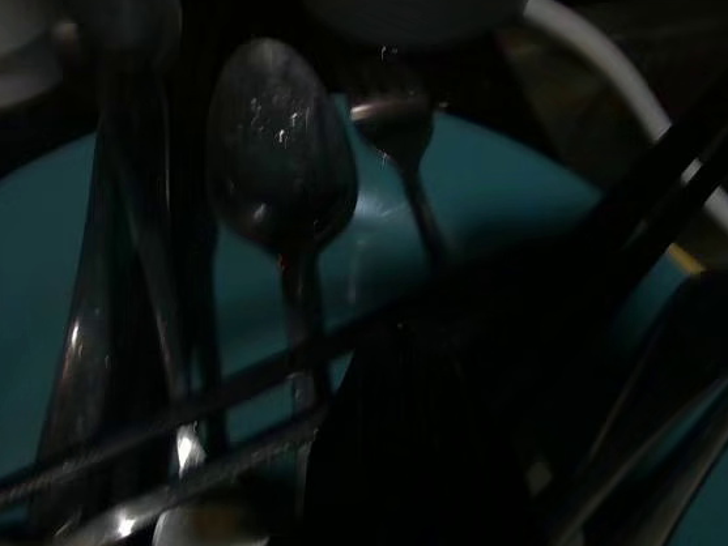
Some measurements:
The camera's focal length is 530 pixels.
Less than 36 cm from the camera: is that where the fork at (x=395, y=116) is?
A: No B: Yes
B
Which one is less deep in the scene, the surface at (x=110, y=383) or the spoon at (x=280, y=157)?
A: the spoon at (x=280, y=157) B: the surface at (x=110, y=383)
B
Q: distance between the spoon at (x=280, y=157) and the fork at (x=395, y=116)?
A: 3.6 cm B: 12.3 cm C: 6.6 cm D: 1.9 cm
A
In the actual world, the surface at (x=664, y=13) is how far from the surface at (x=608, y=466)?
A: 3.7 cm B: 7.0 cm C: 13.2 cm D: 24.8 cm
D
